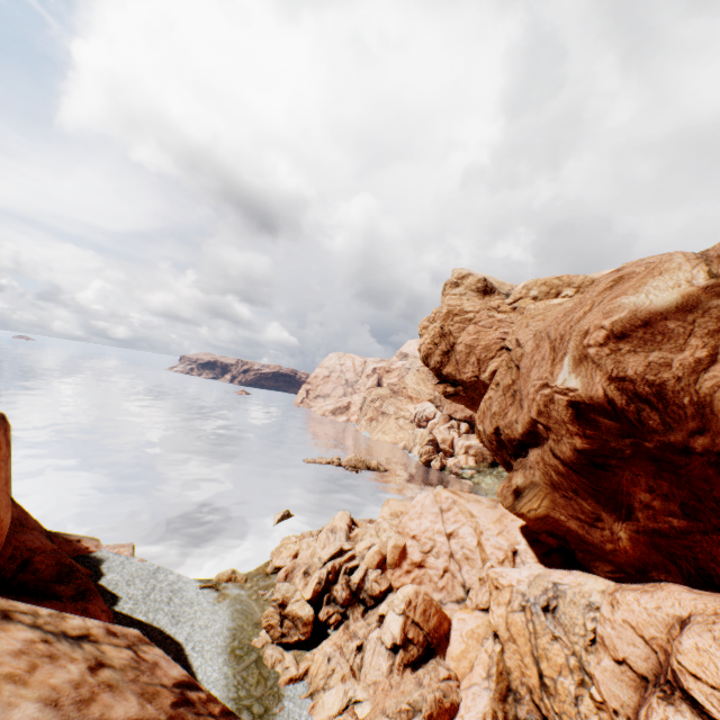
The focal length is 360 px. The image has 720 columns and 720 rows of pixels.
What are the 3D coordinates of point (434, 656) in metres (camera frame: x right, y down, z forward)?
(4.38, 17.36, 21.08)

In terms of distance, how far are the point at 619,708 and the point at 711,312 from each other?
16043 millimetres

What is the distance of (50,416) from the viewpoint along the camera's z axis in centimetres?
7200

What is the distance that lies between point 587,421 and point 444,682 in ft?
53.1

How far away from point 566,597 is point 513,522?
7.50m

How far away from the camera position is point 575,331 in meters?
15.8

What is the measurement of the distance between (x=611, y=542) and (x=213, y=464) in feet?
187

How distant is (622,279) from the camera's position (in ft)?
52.9

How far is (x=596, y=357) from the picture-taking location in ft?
48.3

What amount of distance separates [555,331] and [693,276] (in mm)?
5881

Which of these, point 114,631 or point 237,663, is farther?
point 237,663

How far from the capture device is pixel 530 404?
1820cm

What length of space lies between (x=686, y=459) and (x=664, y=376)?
320cm

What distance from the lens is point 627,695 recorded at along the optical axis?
14.6 metres

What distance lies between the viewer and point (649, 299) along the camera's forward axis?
541 inches

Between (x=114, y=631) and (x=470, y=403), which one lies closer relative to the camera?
(x=114, y=631)

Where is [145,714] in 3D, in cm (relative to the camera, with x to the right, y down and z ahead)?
(-227, 375, 381)

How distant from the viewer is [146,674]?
4547 mm

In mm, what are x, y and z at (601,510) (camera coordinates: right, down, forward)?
(11207, 6975, 16719)

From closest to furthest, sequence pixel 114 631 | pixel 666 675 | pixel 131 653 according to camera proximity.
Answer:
pixel 131 653 < pixel 114 631 < pixel 666 675

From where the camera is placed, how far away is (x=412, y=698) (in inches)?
725

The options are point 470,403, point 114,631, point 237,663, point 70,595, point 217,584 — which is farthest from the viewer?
point 470,403

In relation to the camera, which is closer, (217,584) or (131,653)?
(131,653)
